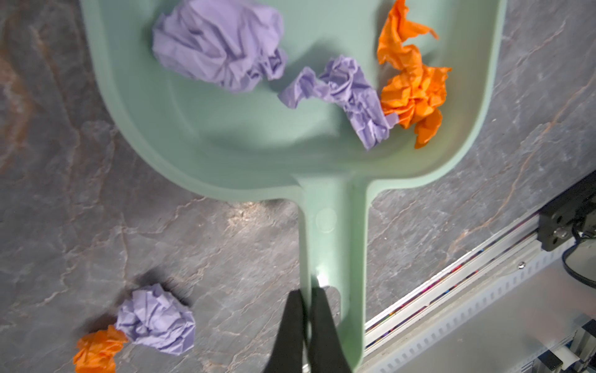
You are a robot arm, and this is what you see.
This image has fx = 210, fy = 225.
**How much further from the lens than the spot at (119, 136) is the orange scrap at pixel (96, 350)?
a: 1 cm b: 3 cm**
b: 3 cm

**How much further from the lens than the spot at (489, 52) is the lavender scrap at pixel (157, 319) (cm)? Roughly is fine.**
3 cm.

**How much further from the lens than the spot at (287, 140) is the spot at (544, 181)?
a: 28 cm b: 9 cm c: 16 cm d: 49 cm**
b: 9 cm

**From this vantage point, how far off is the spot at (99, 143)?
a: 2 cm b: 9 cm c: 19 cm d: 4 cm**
b: 9 cm

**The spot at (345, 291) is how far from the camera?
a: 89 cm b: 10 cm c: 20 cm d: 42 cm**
b: 10 cm

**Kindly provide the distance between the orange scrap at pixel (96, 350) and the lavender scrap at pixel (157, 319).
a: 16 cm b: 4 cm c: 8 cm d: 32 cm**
b: 4 cm

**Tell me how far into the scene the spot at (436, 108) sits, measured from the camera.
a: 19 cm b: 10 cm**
b: 10 cm

